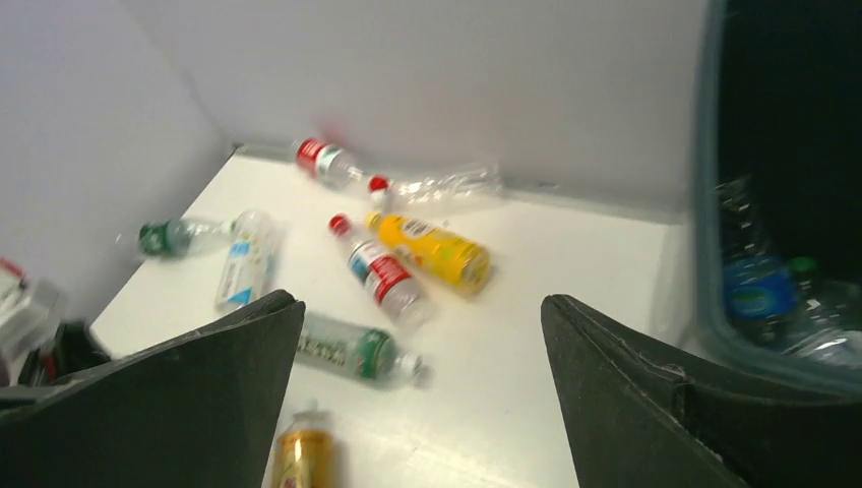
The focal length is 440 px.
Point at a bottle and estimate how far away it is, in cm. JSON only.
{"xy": [378, 269], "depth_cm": 60.0}
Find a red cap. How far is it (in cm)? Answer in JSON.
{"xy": [340, 223], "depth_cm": 70.1}
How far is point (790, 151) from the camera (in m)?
0.405
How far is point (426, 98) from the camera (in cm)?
65.6
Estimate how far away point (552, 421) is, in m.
0.501
